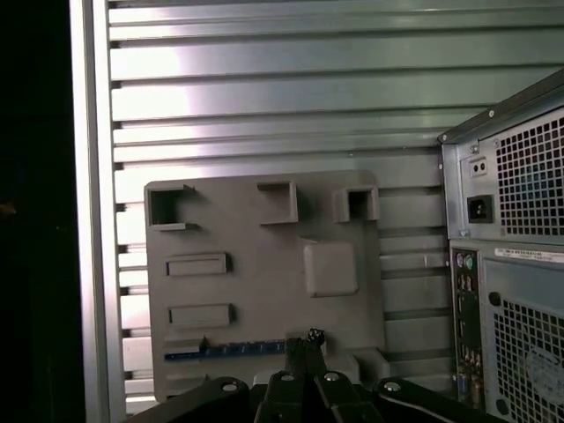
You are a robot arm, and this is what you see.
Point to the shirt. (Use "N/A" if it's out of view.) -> N/A
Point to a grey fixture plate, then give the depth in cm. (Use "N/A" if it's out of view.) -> (264, 291), 32.6 centimeters
